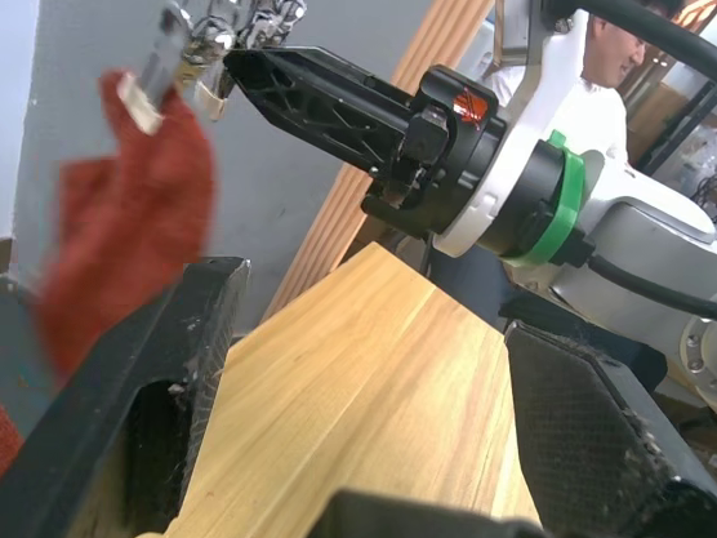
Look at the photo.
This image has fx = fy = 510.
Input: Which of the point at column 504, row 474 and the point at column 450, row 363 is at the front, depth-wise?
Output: The point at column 504, row 474
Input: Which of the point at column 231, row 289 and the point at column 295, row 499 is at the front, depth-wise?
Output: The point at column 231, row 289
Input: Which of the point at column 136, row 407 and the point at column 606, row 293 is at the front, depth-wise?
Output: The point at column 136, row 407
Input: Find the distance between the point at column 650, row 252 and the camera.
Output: 18.3 cm
